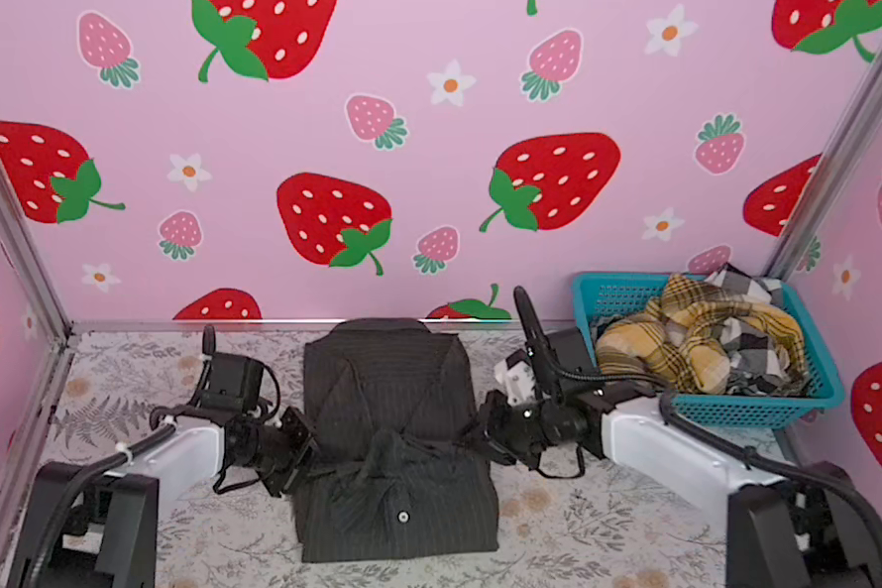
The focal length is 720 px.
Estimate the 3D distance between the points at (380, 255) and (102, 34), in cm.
49.5
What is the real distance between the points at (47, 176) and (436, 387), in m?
0.654
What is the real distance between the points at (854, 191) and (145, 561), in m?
1.050
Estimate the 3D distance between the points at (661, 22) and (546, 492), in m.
0.624
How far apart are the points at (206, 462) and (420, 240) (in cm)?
59.2
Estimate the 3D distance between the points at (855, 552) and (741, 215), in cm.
73.3
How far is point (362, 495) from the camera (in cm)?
94.5
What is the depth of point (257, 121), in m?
0.993
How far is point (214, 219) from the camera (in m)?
1.112
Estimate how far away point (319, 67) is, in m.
0.933
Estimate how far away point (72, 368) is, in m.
1.184
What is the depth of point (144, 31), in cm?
90.2
